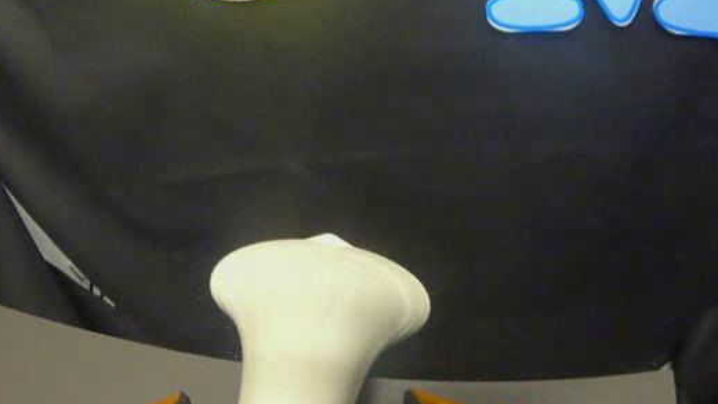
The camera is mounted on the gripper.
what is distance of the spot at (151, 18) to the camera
52.6cm from the camera.
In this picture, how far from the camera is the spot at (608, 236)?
Maybe 63.9cm.
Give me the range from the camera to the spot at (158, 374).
It's roughly 21.5cm from the lens.
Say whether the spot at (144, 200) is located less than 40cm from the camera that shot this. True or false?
False.
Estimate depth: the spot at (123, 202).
Its depth is about 71.6cm.
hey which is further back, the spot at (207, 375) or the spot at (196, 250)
The spot at (196, 250), by depth.
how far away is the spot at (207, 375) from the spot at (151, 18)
Close to 54.5cm.
